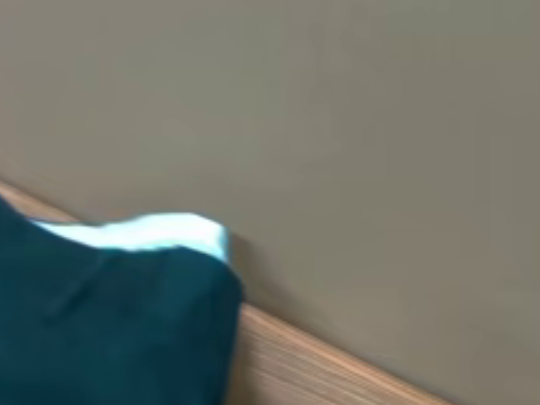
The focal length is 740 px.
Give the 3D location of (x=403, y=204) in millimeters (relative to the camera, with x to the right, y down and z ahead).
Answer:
(67, 1, 359)

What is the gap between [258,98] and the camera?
359mm

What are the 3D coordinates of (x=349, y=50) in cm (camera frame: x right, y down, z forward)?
(3.5, -6.5, 32.1)

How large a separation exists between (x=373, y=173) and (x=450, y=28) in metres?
0.086

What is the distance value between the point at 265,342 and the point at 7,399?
16.5 centimetres

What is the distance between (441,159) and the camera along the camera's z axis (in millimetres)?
333

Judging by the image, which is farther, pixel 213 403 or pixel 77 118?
pixel 77 118

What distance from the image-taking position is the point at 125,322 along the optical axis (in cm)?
32.1

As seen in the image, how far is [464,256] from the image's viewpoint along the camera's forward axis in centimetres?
36.3

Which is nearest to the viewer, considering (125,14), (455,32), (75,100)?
(455,32)

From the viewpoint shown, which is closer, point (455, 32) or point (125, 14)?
point (455, 32)

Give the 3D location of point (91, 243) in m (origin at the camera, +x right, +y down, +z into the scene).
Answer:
(-0.087, 0.021, 0.387)

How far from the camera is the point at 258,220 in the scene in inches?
16.15

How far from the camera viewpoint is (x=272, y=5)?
0.325m

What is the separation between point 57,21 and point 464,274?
238mm

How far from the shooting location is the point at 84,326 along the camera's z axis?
325mm

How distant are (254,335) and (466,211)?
0.159 meters

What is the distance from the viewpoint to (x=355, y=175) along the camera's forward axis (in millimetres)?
361

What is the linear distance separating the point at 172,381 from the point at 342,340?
16.3 cm

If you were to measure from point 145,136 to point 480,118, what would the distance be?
0.597 feet

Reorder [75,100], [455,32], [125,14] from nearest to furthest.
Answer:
[455,32] → [125,14] → [75,100]

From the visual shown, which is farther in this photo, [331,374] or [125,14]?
[331,374]

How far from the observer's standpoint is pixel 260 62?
0.346 m
